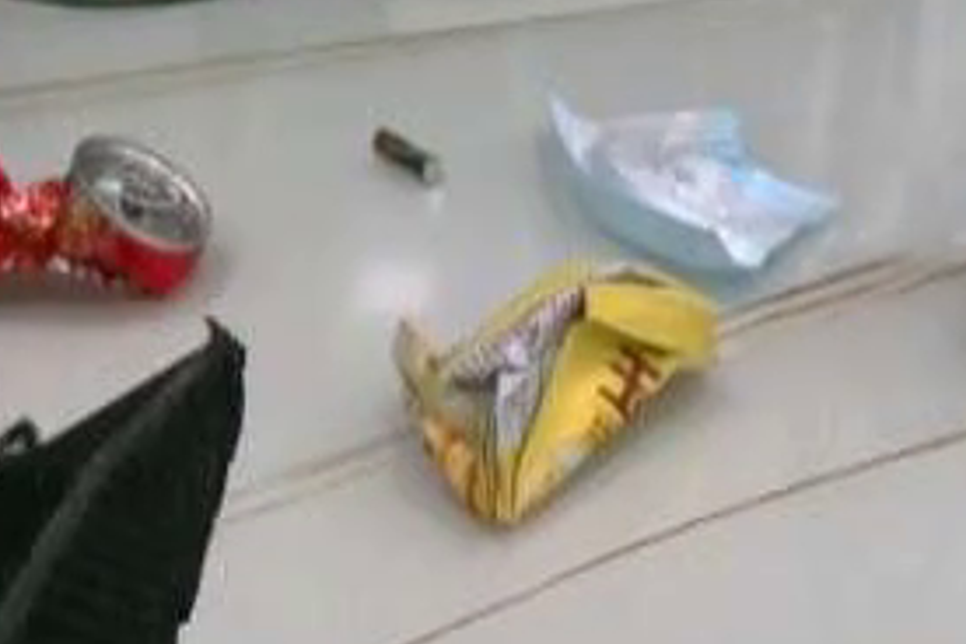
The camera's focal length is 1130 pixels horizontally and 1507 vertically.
The crushed red wrapper seen at (43, 204) or the yellow wrapper seen at (551, 379): which one is nearer the camera?
The yellow wrapper
If you measured the yellow wrapper seen at (551, 379) with a tape, what would you get along its longest side?
3.8 inches
